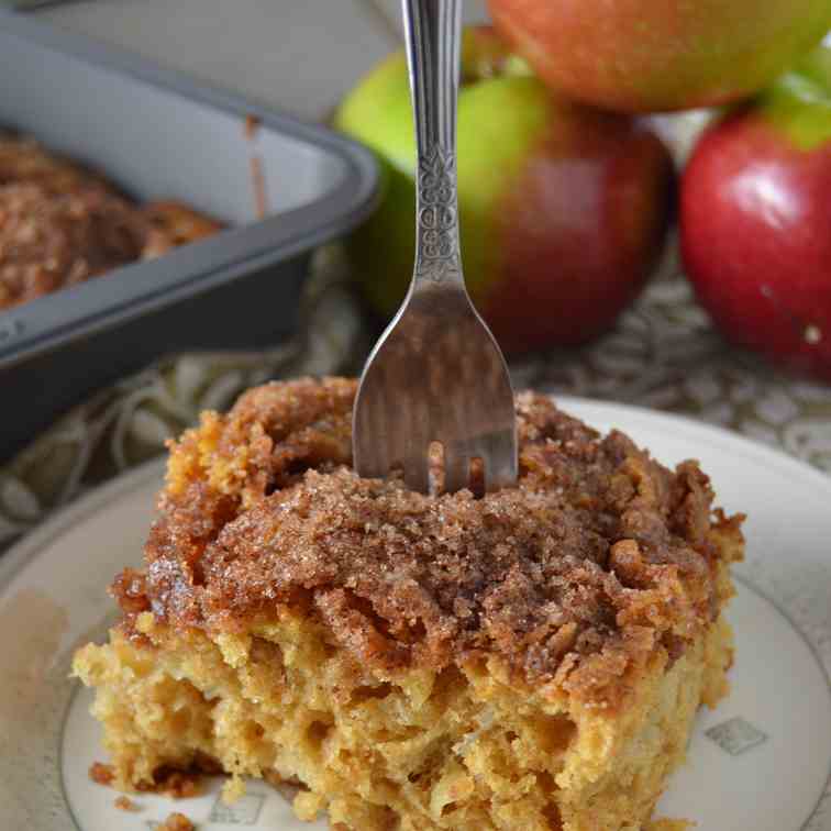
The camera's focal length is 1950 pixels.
Input: The surface at (411, 561) — depth?
Output: 11.6 inches
Input: How distant is the red and yellow apple at (517, 199) from the surface at (411, 561)?
Output: 5.5 inches
Input: Depth ordering question: the surface at (503, 69) in front of the surface at (50, 433) relative to the camera?
Output: no
